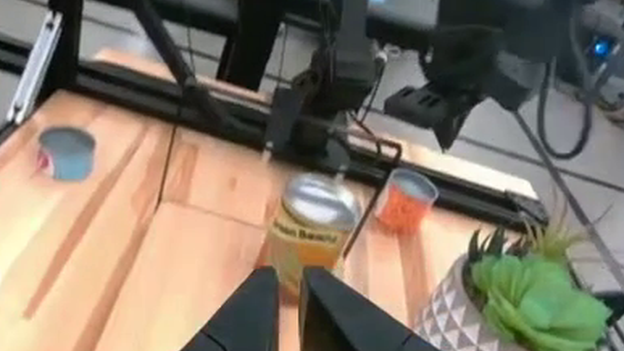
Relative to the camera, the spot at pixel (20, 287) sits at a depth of 43.1 centimetres.
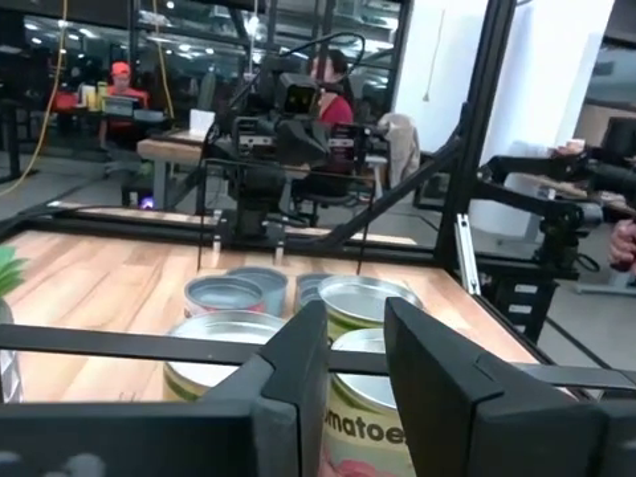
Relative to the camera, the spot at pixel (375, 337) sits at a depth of 22.7 centimetres.
